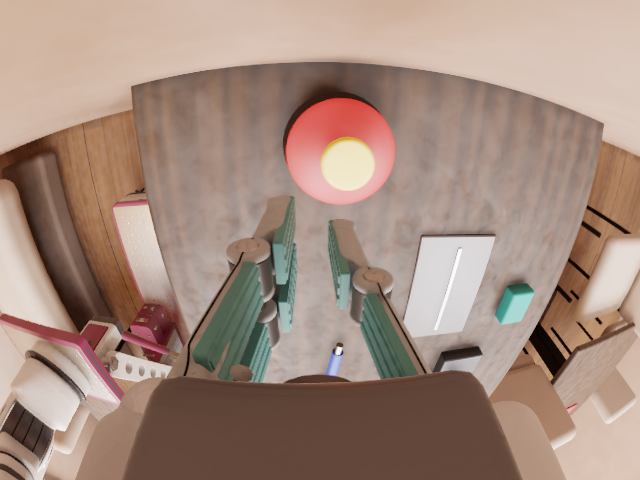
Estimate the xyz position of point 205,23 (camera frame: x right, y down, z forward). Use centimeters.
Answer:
(-6.1, -11.5, 11.2)

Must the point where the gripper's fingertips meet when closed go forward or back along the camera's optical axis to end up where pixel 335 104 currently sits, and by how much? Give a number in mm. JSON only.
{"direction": "forward", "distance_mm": 109}

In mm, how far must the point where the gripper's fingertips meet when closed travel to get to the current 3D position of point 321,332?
394

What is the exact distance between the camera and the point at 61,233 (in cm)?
108.0

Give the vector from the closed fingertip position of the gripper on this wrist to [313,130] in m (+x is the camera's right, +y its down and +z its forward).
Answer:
(-0.002, -0.107, 0.118)

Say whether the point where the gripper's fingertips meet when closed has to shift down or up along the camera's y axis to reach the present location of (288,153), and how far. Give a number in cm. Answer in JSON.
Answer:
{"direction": "up", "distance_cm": 8.9}

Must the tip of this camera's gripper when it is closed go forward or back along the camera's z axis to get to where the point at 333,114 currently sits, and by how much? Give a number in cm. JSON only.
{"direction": "forward", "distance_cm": 11.2}

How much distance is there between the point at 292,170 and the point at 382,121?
0.328 ft

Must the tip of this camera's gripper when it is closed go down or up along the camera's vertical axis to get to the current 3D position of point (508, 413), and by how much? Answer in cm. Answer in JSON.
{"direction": "down", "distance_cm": 2.4}

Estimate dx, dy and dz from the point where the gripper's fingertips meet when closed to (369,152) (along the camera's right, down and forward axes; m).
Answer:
(0.043, -0.075, 0.082)

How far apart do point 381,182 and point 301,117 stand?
103mm

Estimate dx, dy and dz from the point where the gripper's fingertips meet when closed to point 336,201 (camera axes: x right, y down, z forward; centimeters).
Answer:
(2.0, -4.5, 15.6)

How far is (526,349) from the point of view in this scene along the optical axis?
6.043 feet

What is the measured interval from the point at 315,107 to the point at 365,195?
0.334 ft

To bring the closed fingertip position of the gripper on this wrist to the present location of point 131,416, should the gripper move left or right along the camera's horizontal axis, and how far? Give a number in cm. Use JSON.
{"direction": "left", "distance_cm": 2.9}

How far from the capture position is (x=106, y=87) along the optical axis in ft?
0.78

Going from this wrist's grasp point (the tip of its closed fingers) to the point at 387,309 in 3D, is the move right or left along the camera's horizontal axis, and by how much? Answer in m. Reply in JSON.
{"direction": "right", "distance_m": 0.024}

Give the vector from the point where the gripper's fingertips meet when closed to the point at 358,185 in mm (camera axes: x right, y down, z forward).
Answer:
(35, -50, 95)

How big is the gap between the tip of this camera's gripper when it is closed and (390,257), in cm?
31.0

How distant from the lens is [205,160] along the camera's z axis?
0.34m
